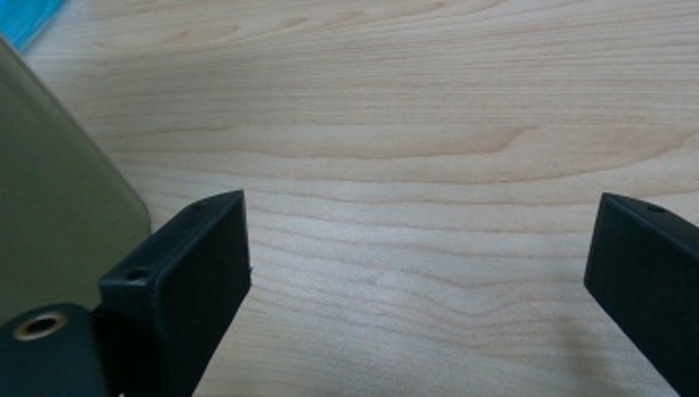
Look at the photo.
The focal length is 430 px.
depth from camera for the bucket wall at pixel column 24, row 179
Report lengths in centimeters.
12.5
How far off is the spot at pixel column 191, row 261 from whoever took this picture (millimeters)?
76
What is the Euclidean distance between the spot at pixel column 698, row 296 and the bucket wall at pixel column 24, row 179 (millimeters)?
159
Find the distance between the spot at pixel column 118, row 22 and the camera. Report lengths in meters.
0.357
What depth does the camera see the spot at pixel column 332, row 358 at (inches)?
4.8
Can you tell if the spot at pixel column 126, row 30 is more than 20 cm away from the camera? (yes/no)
Yes
